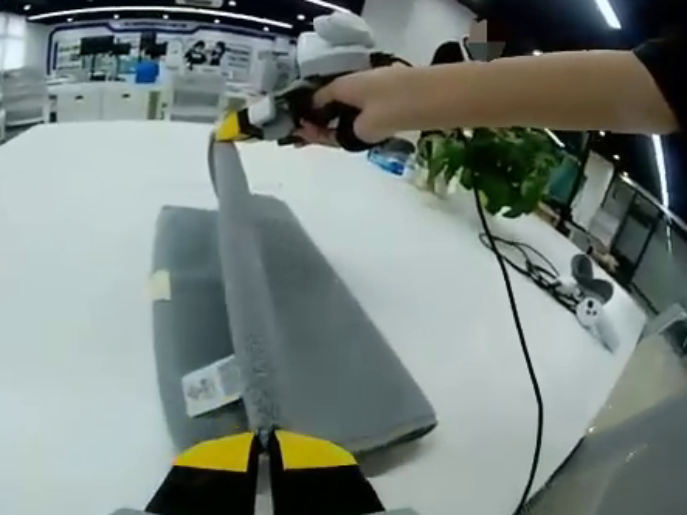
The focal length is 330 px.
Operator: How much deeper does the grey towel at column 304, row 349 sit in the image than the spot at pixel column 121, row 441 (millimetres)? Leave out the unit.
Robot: 97
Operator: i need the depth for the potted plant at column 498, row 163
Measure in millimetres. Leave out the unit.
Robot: 728
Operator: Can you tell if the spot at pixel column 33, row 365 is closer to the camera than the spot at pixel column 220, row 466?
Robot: No.
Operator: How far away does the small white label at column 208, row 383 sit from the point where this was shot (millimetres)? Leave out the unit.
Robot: 193
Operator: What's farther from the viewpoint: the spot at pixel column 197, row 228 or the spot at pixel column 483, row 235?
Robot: spot at pixel column 483, row 235
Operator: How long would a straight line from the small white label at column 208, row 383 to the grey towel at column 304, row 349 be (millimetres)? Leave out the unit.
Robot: 74
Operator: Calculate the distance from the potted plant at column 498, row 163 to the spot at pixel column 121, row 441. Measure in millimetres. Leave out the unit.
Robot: 855
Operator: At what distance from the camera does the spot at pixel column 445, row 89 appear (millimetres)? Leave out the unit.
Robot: 220
